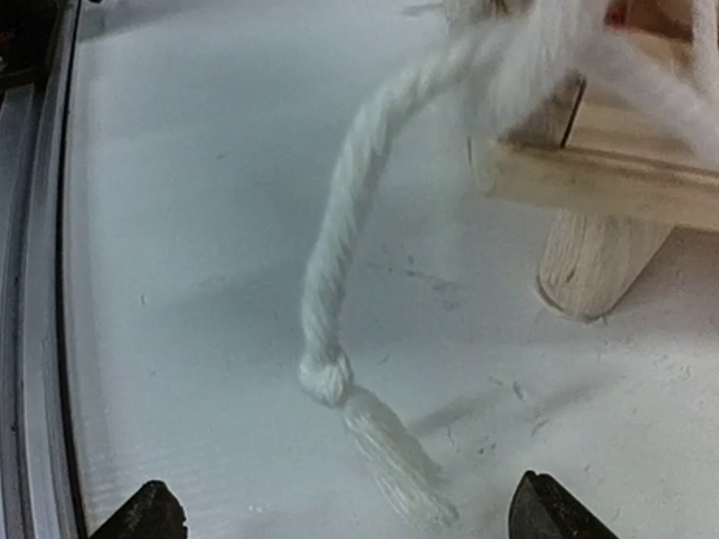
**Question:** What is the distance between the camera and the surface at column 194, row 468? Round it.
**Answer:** Somewhere near 15 centimeters.

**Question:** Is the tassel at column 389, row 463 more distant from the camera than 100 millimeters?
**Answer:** yes

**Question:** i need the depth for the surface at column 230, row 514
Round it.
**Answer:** 14 centimeters, roughly.

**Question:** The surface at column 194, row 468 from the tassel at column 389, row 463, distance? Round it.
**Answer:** It comes to 6 centimeters.

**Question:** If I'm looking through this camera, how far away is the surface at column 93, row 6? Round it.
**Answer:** It's roughly 40 centimeters from the lens.

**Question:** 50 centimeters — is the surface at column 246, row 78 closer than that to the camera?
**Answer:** yes

